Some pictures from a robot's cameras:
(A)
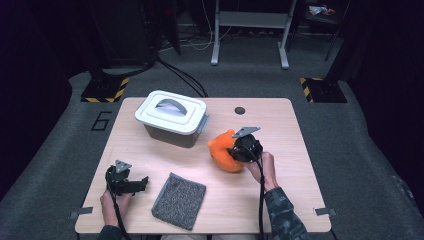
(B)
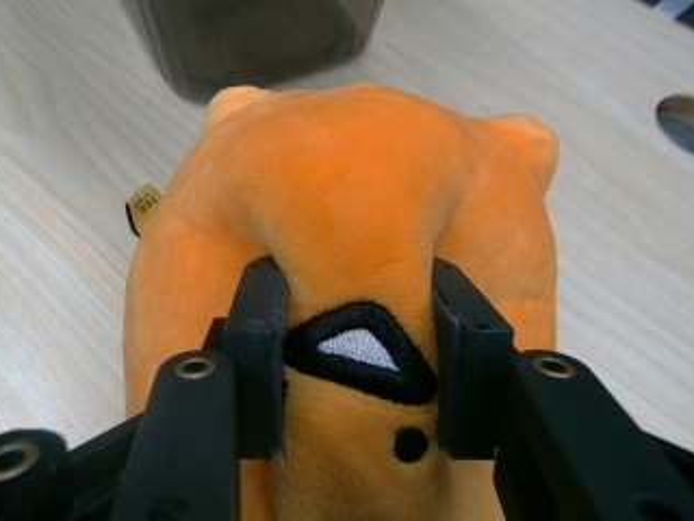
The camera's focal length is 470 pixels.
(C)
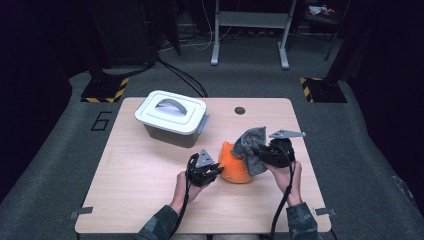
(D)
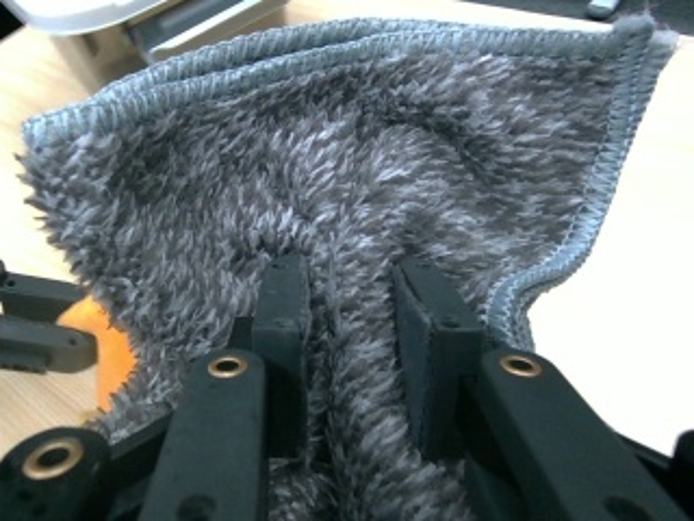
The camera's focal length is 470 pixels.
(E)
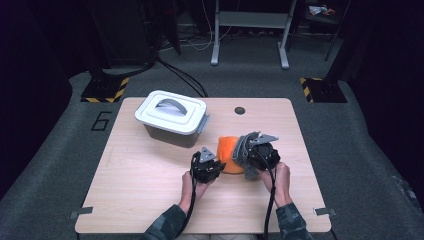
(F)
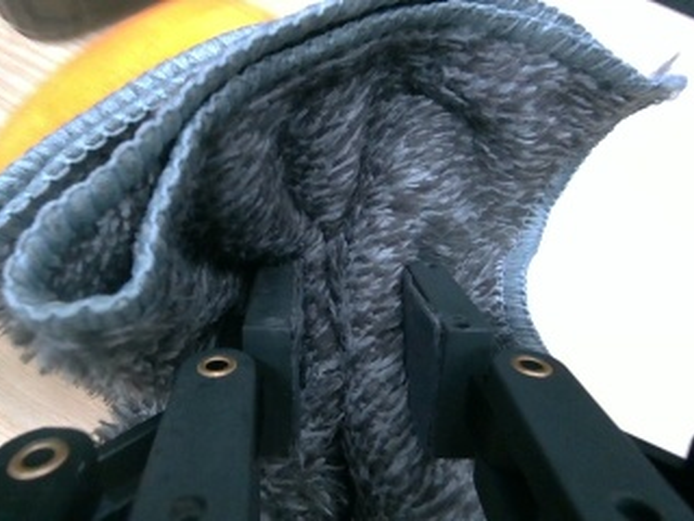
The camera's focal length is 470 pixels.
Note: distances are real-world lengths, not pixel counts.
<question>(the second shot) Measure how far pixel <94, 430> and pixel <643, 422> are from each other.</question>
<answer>22.3 cm.</answer>
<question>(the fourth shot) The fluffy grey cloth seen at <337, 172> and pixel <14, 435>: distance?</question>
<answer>24.7 cm.</answer>
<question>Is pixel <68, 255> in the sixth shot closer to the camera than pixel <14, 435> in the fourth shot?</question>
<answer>Yes.</answer>
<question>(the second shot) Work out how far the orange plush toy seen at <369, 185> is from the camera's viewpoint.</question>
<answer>8.6 cm.</answer>
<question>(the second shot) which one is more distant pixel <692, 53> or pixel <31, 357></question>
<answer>Pixel <692, 53>.</answer>
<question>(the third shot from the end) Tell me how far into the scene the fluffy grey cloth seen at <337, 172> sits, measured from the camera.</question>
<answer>10.7 cm.</answer>
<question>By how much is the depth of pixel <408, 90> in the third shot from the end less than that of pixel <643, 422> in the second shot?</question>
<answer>10.3 cm.</answer>
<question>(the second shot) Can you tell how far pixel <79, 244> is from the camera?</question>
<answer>20.5 cm.</answer>
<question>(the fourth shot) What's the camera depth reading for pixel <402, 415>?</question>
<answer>8.8 cm.</answer>
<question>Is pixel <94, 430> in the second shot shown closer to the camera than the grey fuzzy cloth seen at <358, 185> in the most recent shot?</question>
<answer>No.</answer>
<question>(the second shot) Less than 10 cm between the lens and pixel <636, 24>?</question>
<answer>No.</answer>
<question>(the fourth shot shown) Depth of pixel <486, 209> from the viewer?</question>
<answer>11.8 cm.</answer>
